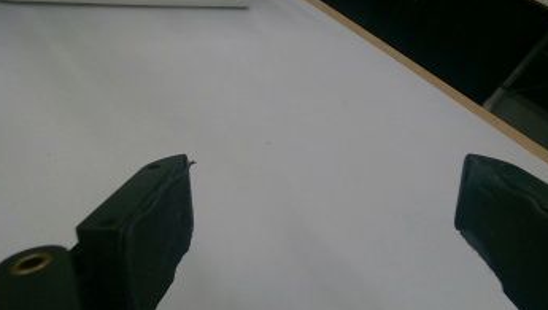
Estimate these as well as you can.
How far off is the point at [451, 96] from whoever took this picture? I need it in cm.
48.2 centimetres

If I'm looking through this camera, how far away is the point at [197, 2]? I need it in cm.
37.6 centimetres

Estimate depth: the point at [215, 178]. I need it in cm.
21.4 centimetres

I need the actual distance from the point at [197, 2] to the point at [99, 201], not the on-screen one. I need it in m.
0.272 metres

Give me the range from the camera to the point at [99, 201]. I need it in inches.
7.1 inches

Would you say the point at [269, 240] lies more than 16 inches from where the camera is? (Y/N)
N

